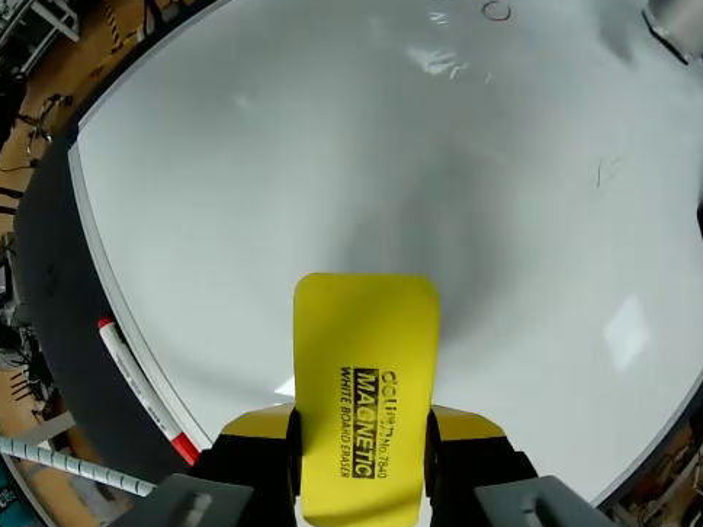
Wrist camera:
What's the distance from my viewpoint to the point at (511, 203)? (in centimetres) In this image, the depth of the point at (511, 203) is roughly 16.3 cm.
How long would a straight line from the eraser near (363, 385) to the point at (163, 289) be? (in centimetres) The point at (163, 289) lies at a distance from the eraser near (363, 385) of about 15.2 cm.
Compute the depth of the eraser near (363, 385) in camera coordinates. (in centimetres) From the viewpoint of this photo, the eraser near (363, 385) is 9.7 cm away.
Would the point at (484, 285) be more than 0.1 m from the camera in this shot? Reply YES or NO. YES.
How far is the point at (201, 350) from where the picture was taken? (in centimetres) Measured from the camera, the point at (201, 350) is 17.1 cm away.
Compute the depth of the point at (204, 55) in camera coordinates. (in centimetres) From where the picture was taken, the point at (204, 55) is about 18.1 cm away.
